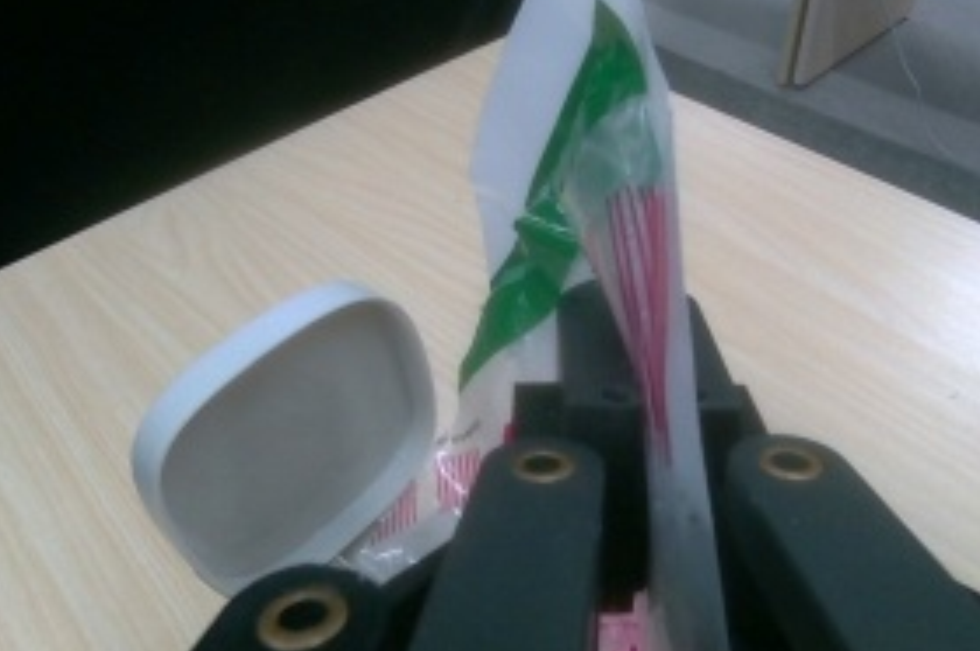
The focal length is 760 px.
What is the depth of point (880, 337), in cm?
39.7
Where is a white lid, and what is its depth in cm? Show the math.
Position in the image: (285, 435)
Edges: (165, 533), (417, 344)
Size in the image = √((417 - 165)² + (533 - 344)²) = 315 px
Actual size ≈ 7.3 cm
Depth = focal length × actual size / size in the image = 760 × 7.3 / 315 = 17.6 cm
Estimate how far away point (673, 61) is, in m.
1.957
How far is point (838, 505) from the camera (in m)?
0.064
